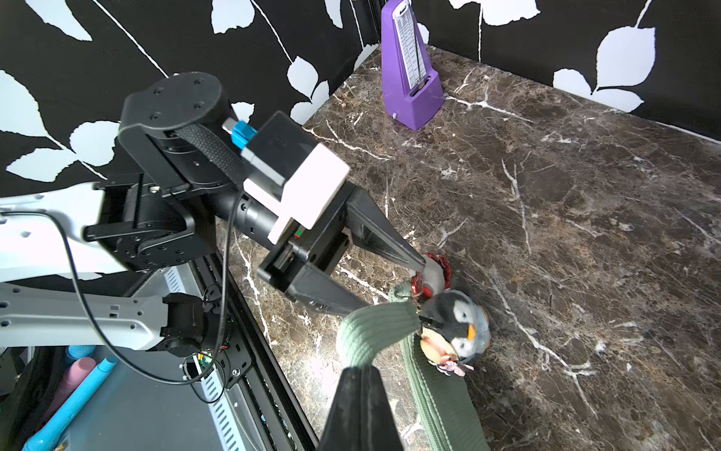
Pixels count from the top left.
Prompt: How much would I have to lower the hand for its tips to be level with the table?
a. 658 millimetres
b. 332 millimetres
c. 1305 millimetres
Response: b.

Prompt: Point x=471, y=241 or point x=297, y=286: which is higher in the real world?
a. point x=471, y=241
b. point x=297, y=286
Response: b.

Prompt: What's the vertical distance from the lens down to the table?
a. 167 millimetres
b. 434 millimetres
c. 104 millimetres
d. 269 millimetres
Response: b.

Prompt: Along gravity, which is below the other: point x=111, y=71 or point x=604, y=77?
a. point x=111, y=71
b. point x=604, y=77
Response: b.

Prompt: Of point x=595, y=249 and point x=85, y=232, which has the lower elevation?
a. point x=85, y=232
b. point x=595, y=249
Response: b.

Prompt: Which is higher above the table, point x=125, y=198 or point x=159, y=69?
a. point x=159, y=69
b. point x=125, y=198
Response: b.

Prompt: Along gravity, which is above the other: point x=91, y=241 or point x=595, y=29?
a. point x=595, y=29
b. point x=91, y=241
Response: b.

